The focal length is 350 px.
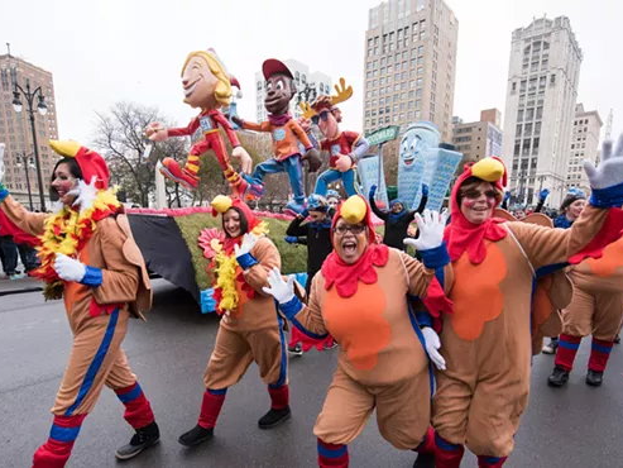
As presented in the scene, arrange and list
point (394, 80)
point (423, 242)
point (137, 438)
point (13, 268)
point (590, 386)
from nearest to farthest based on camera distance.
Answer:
point (423, 242) < point (137, 438) < point (590, 386) < point (13, 268) < point (394, 80)

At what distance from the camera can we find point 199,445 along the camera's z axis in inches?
95.8

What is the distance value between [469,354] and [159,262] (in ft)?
15.0

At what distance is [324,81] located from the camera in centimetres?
7326

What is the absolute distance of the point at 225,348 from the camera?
2399mm

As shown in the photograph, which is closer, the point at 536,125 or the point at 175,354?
the point at 175,354

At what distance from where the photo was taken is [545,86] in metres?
66.6

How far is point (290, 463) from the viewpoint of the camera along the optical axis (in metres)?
2.29

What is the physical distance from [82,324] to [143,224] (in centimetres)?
371

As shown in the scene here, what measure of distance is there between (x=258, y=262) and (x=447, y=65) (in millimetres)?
82526

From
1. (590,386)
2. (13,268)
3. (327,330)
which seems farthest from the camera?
(13,268)

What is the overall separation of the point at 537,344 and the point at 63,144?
115 inches

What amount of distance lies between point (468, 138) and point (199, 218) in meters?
79.1

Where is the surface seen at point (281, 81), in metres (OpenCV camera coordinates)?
(-0.42, -2.07, 4.76)

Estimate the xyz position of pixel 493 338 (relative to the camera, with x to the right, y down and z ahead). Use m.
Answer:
(0.83, 0.48, 1.67)

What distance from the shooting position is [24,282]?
293 inches

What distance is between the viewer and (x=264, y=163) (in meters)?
5.18

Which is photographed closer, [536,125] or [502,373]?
[502,373]

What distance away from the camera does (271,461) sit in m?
2.31

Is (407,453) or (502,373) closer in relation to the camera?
(502,373)

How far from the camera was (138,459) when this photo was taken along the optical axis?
228 cm

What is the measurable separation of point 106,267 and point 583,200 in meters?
4.25

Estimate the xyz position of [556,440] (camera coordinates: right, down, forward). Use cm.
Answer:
(175, 148, 264)
